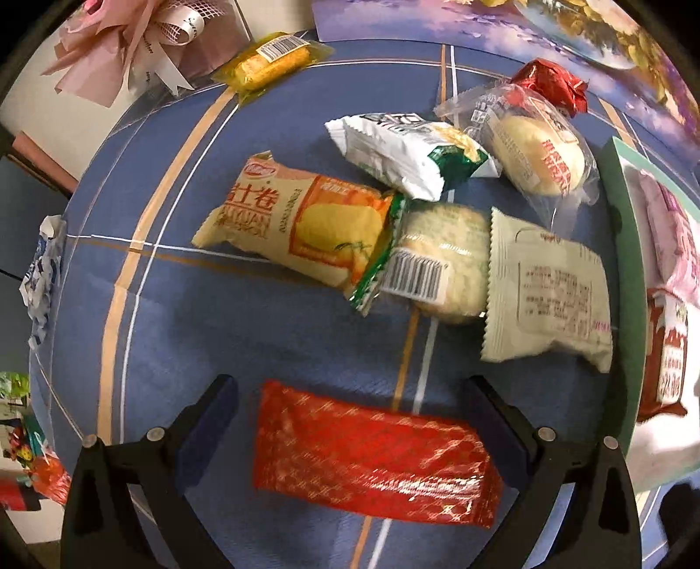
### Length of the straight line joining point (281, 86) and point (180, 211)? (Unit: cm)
Roughly 15.3cm.

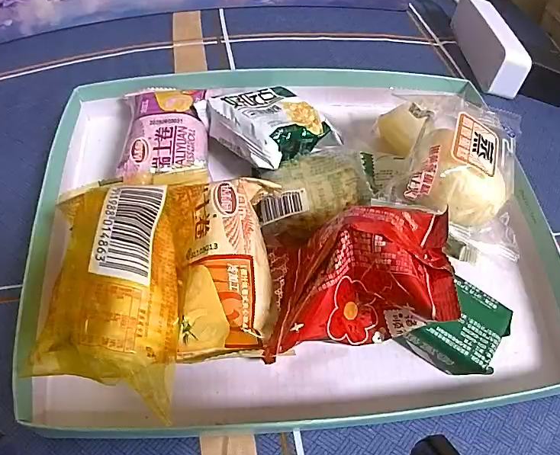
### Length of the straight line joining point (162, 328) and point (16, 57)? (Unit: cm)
Roughly 35.1cm.

